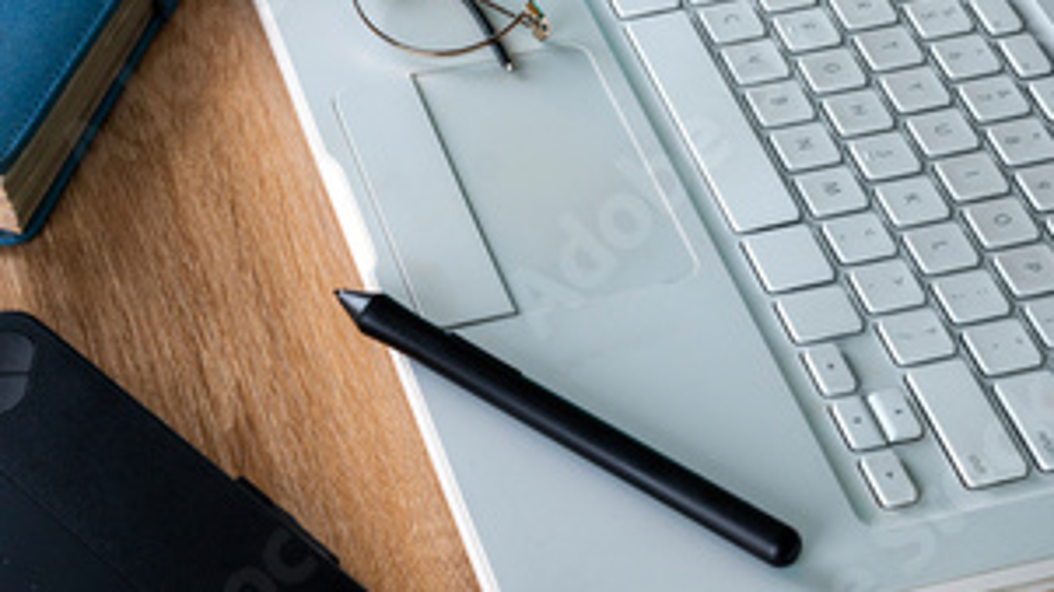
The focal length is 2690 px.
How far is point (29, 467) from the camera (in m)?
0.670
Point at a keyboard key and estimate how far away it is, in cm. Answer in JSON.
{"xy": [712, 124], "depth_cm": 72.6}
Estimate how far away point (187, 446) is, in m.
0.676
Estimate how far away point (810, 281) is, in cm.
69.5
